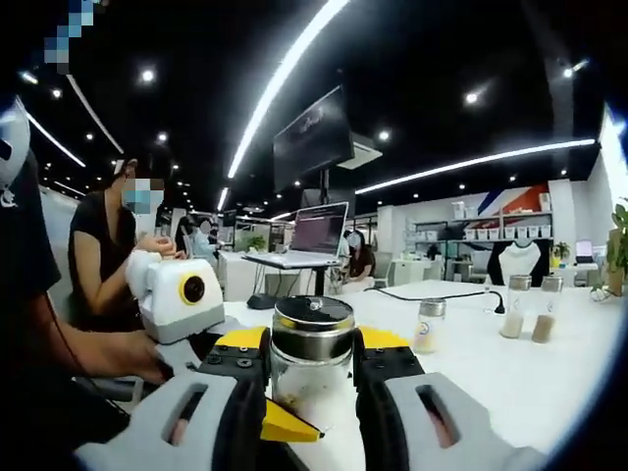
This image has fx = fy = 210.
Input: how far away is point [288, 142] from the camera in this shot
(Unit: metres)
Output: 1.015 m
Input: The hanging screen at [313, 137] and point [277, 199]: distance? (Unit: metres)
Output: 5.215 m
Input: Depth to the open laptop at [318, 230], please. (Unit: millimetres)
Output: 910 mm
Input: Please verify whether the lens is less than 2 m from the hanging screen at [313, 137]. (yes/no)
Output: Yes
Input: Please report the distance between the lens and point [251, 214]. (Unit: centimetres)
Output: 627.2 cm
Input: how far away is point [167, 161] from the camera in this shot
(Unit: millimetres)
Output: 4014 mm
